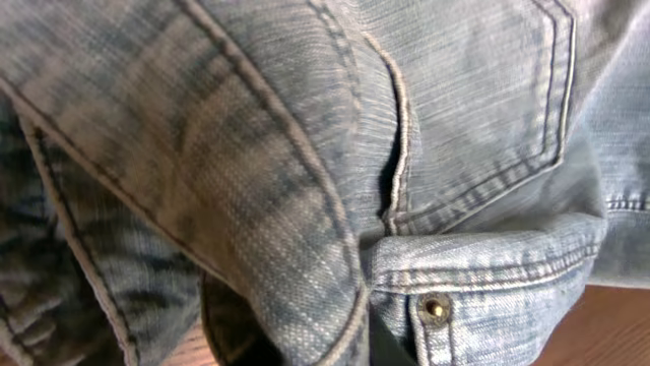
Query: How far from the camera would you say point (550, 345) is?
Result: 33.9 centimeters.
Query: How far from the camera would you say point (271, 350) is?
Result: 6.0 centimeters.
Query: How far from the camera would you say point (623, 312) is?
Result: 40.8 centimeters.
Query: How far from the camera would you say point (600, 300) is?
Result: 37.9 centimeters.
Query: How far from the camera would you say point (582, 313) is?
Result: 36.3 centimeters.
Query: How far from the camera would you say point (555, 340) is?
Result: 34.2 centimeters.
